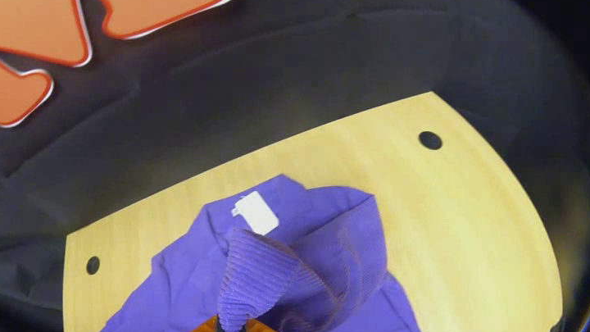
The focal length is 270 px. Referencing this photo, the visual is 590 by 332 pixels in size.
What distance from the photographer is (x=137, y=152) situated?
393 millimetres

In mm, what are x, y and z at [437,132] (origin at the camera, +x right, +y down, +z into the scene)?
(337, -103, 544)

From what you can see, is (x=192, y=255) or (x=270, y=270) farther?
(x=192, y=255)

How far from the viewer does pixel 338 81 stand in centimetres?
45.9

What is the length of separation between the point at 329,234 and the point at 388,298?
150 mm

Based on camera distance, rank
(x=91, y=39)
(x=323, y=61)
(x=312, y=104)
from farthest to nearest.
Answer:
1. (x=312, y=104)
2. (x=323, y=61)
3. (x=91, y=39)

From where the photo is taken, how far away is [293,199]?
0.477m

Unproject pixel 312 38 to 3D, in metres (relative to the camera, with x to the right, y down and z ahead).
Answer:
(0.040, -0.211, 0.343)

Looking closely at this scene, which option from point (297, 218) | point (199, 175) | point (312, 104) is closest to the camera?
point (297, 218)

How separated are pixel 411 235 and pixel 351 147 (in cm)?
23.7

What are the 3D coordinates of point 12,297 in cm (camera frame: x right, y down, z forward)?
(-72.2, 36.2, 29.1)

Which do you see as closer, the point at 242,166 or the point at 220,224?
the point at 220,224

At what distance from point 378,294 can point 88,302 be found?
0.610m

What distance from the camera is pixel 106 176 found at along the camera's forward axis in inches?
15.78

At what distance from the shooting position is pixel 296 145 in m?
0.583

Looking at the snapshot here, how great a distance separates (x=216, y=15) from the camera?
0.821 ft

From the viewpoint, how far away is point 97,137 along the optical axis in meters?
0.314

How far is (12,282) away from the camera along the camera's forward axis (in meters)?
0.313

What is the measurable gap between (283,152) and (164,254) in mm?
347

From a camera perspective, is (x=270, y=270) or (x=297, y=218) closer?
(x=270, y=270)

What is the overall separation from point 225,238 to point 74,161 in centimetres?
31.5

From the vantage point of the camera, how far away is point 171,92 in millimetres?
323

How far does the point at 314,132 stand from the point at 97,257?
622mm
